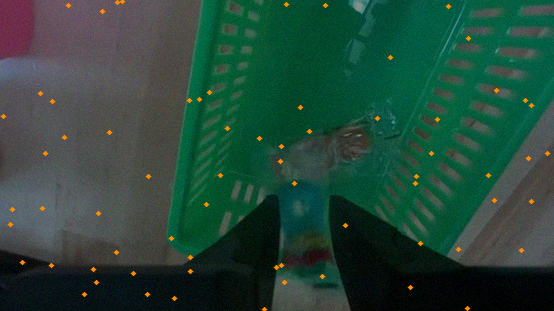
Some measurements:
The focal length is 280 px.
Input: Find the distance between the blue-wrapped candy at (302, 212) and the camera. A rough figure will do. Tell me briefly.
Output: Along the camera's viewing axis, the blue-wrapped candy at (302, 212) is 4 inches out.
